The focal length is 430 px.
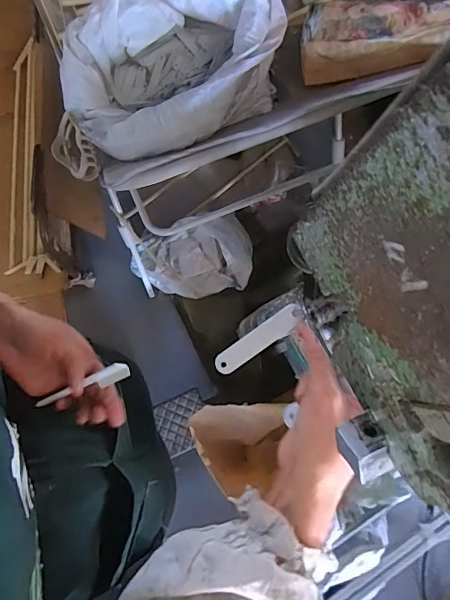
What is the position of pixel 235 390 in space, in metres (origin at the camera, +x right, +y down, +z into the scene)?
(0.022, 0.232, 1.267)

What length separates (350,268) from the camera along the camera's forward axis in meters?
0.17

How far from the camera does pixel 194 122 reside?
0.60 metres

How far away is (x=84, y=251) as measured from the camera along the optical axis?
1.33m

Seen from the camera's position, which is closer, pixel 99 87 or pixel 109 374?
pixel 109 374

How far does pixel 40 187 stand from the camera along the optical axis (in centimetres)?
87.4

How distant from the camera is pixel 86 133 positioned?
64.0cm

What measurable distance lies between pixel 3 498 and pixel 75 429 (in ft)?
0.65

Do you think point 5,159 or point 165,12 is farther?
point 5,159

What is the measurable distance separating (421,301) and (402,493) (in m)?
1.26

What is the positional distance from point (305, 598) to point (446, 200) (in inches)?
11.21

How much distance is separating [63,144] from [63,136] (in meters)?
0.01

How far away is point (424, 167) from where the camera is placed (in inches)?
4.19

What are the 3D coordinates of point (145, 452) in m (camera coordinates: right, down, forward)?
(-0.104, 0.186, 0.589)

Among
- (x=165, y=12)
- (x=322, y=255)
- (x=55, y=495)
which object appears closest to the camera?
(x=322, y=255)

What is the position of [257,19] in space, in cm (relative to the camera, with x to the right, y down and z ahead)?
(5.3, -44.9, 61.2)

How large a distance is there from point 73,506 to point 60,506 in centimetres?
1.7

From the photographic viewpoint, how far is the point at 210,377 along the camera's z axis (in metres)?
1.30

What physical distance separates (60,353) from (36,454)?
84 mm

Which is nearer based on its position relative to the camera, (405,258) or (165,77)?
(405,258)

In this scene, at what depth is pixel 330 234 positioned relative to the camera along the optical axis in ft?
0.55

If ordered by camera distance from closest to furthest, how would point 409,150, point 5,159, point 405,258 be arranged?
point 409,150 < point 405,258 < point 5,159

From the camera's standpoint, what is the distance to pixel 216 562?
1.055ft
